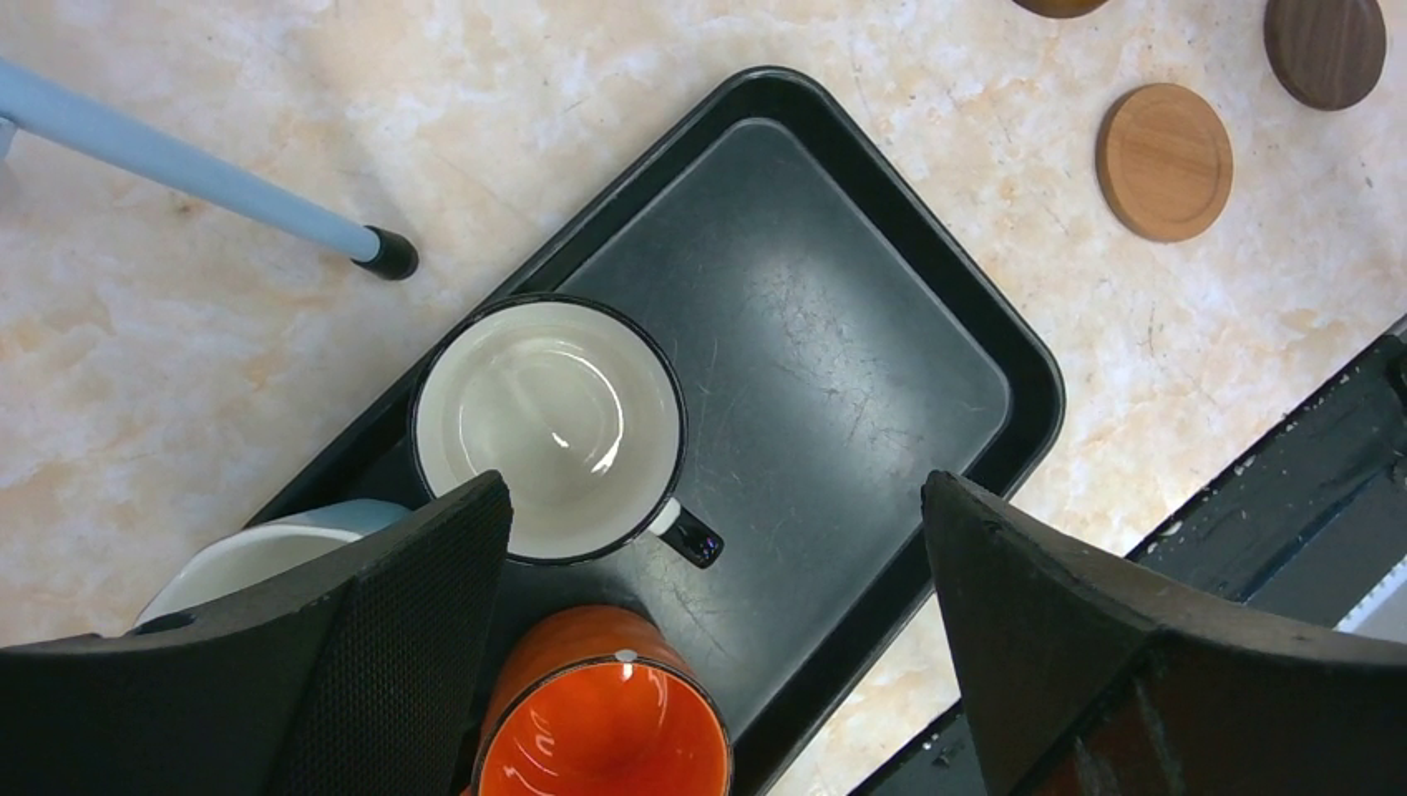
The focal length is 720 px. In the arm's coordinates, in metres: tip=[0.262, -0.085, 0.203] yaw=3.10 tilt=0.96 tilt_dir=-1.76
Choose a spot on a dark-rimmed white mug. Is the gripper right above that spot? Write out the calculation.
Dark-rimmed white mug: pixel (550, 398)
Going straight down, the gripper lands at: (657, 475)
Error right in the picture ≈ -0.036 m
Error up in the picture ≈ 0.026 m
Picture right, in the arm's axes = (cos(yaw), sin(yaw)) = (cos(3.10), sin(3.10)) = (-0.999, 0.042)
Picture up, in the arm's axes = (-sin(yaw), cos(yaw)) = (-0.042, -0.999)
Move = error right × picture right + error up × picture up = -0.036 × (-0.999, 0.042) + 0.026 × (-0.042, -0.999) = (0.035, -0.027) m
Target = tip + move = (0.262, -0.085) + (0.035, -0.027) = (0.297, -0.112) m
Distance to move = √(0.035² + (-0.027)²) = 0.044 m
Lined up (within 0.02 m)? 0.044 ≥ 0.02, so no
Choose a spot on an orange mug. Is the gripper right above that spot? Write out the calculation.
Orange mug: pixel (603, 725)
Going straight down, the gripper lands at: (657, 475)
Error right in the picture ≈ -0.011 m
Error up in the picture ≈ -0.116 m
Picture right, in the arm's axes = (cos(yaw), sin(yaw)) = (cos(3.10), sin(3.10)) = (-0.999, 0.042)
Picture up, in the arm's axes = (-sin(yaw), cos(yaw)) = (-0.042, -0.999)
Move = error right × picture right + error up × picture up = -0.011 × (-0.999, 0.042) + (-0.116) × (-0.042, -0.999) = (0.016, 0.115) m
Target = tip + move = (0.262, -0.085) + (0.016, 0.115) = (0.278, 0.030) m
Distance to move = √(0.016² + 0.115²) = 0.116 m
Lined up (within 0.02 m)? 0.116 ≥ 0.02, so no
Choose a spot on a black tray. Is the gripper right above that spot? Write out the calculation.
Black tray: pixel (871, 377)
Going straight down, the gripper lands at: (657, 475)
Error right in the picture ≈ 0.121 m
Error up in the picture ≈ 0.045 m
Picture right, in the arm's axes = (cos(yaw), sin(yaw)) = (cos(3.10), sin(3.10)) = (-0.999, 0.042)
Picture up, in the arm's axes = (-sin(yaw), cos(yaw)) = (-0.042, -0.999)
Move = error right × picture right + error up × picture up = 0.121 × (-0.999, 0.042) + 0.045 × (-0.042, -0.999) = (-0.123, -0.040) m
Target = tip + move = (0.262, -0.085) + (-0.123, -0.040) = (0.139, -0.125) m
Distance to move = √((-0.123)² + (-0.040)²) = 0.129 m
Lined up (within 0.02 m)? 0.129 ≥ 0.02, so no
